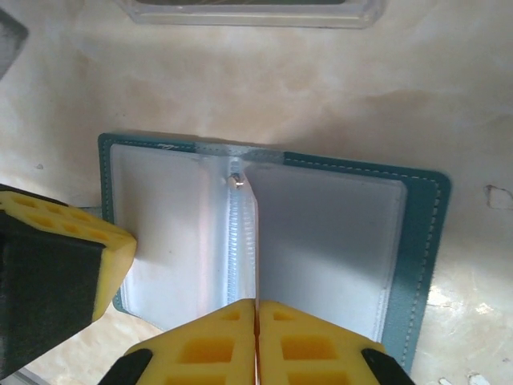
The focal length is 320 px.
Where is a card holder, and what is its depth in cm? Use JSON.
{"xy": [332, 238], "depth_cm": 12.5}
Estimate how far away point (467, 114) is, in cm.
10.2
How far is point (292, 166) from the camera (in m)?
0.126
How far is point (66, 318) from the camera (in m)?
0.122
